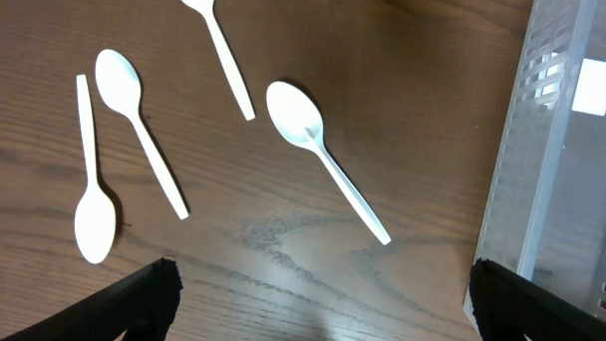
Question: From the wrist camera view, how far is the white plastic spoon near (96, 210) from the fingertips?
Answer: Close to 10.8 inches.

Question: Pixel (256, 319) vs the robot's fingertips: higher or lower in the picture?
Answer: In the picture, pixel (256, 319) appears lower than the robot's fingertips.

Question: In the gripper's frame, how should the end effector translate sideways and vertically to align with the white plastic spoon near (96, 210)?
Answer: The gripper should go 7.9 inches to the left and 3.6 inches down.

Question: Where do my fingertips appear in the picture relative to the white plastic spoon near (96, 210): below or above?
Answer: The fingertips appear below the white plastic spoon near (96, 210) in the picture.

